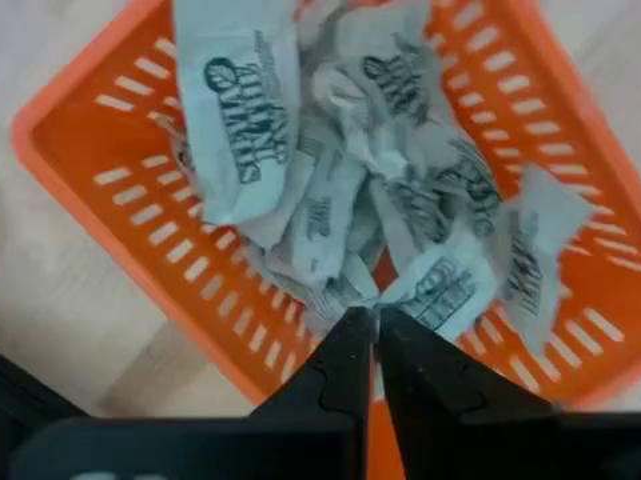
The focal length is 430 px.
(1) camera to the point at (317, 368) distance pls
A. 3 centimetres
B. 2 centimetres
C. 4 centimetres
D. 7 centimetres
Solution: D. 7 centimetres
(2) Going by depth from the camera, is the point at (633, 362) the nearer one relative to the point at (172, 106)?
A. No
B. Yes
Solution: B. Yes
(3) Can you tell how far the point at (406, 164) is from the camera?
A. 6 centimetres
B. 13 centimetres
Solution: B. 13 centimetres
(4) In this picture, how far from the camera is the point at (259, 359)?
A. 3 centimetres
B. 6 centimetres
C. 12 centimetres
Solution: C. 12 centimetres
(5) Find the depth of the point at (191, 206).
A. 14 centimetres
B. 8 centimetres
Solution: A. 14 centimetres
